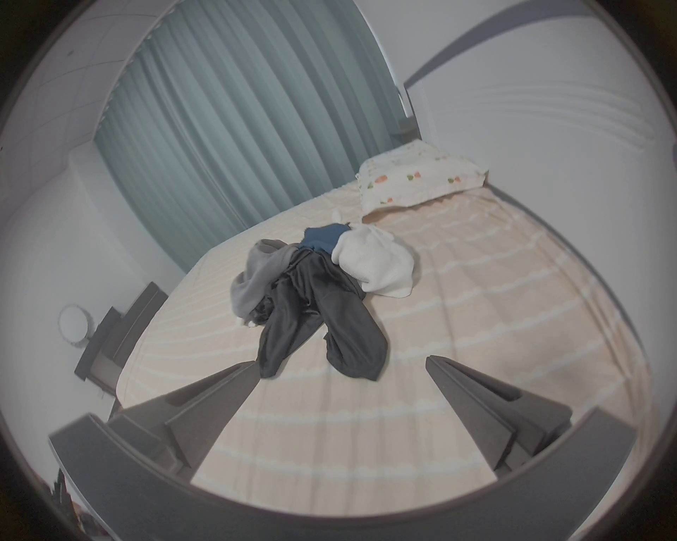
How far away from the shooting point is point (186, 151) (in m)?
1.213

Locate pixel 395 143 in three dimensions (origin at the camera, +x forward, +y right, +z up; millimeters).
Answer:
(1188, 445, 977)

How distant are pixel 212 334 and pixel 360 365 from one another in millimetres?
506

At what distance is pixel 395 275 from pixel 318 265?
0.151m

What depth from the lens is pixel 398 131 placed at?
103.6 cm

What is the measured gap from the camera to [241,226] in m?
1.737

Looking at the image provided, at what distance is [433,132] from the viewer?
2.123 ft

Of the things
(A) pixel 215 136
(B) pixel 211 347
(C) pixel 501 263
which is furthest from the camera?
(A) pixel 215 136

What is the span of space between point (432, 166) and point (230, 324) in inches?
31.78

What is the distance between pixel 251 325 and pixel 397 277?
1.256 ft

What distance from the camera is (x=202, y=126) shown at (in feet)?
3.536

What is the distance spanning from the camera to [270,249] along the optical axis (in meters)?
0.462

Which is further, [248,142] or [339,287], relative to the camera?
[248,142]

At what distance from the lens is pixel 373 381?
235 millimetres

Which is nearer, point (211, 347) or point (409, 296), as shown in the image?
point (409, 296)

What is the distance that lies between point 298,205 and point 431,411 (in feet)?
4.179

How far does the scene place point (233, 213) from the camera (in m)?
1.643

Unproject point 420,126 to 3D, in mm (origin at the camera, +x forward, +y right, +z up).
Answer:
(760, 443, 771)

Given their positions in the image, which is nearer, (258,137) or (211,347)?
(211,347)

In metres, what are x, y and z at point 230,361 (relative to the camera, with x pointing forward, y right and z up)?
(0.386, -0.268, -0.224)

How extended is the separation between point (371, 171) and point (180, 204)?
214.9cm

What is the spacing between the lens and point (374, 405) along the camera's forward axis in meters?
0.209

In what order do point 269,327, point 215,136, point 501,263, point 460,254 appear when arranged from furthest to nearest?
point 215,136
point 269,327
point 460,254
point 501,263
